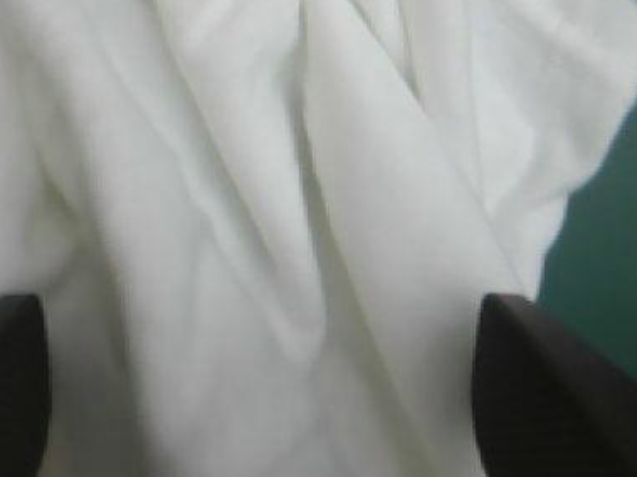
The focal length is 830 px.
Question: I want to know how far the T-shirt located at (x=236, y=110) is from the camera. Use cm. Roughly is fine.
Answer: 14cm.

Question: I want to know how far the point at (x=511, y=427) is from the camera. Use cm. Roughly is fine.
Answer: 11cm.

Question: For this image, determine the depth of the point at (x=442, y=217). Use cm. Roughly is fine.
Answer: 14cm.

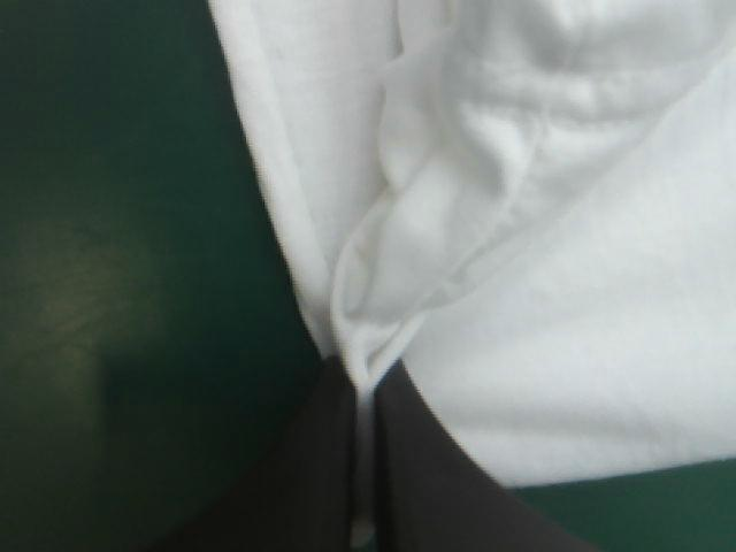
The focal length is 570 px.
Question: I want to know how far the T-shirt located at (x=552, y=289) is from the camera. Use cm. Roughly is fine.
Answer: 12cm.

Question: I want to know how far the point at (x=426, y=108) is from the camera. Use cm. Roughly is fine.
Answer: 11cm.

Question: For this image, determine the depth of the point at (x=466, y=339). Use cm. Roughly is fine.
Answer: 11cm.

